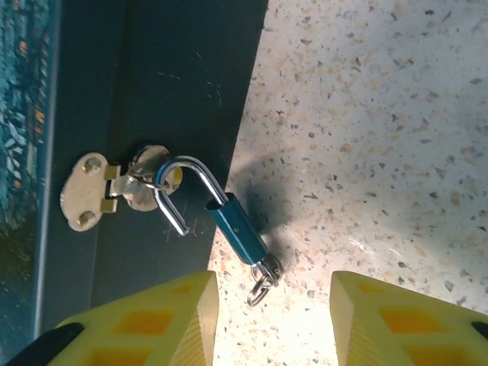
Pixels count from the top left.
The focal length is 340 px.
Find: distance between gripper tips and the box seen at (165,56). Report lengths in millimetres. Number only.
73
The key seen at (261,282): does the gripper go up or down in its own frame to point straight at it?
down
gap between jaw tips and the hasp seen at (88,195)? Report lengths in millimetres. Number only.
57
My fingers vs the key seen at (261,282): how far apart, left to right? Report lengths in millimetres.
left: 5
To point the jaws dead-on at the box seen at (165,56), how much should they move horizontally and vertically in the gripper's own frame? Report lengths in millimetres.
left: 32; up: 57
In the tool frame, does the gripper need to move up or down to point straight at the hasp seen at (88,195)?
up
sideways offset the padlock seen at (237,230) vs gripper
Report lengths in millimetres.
left: 12
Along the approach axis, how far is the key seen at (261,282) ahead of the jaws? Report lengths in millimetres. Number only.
29
